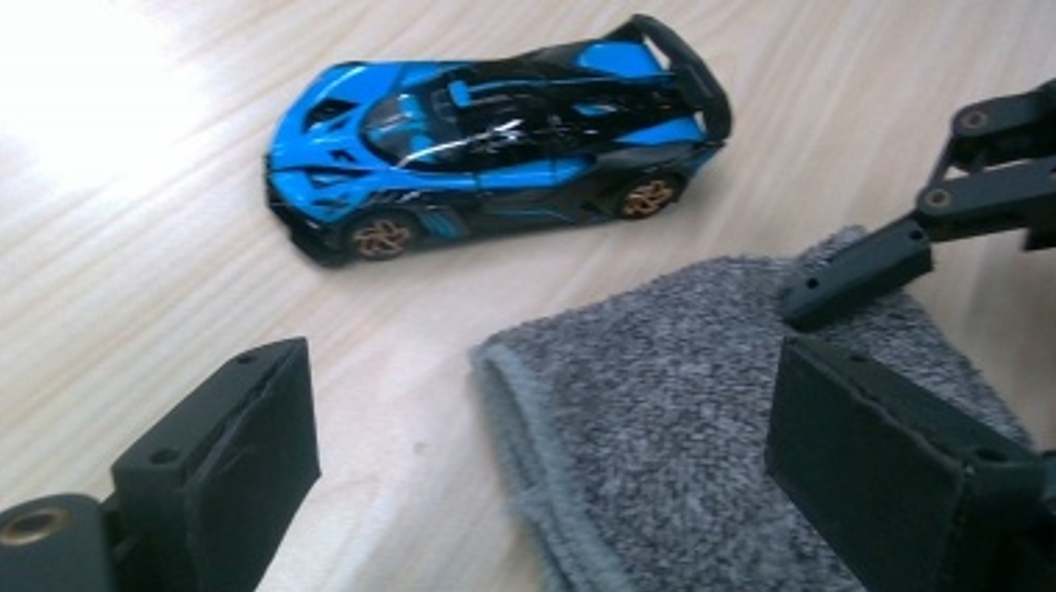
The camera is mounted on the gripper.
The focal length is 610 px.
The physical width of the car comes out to 6 cm.
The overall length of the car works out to 15 cm.
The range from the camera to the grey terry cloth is 14 cm.
